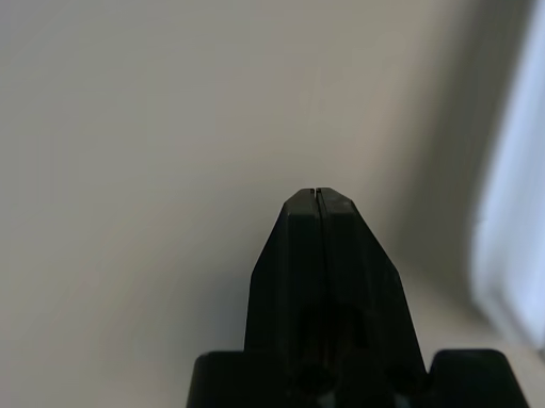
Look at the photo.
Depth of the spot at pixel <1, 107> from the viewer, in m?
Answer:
0.254 m.
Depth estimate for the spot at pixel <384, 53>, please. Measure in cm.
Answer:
21.7 cm.
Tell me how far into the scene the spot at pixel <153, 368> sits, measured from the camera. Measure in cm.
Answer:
18.3 cm.
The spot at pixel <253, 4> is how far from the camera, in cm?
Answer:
24.6 cm.
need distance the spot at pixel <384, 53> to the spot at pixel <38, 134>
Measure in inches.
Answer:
7.8 in.
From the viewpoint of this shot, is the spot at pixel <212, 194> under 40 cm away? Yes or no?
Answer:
Yes.
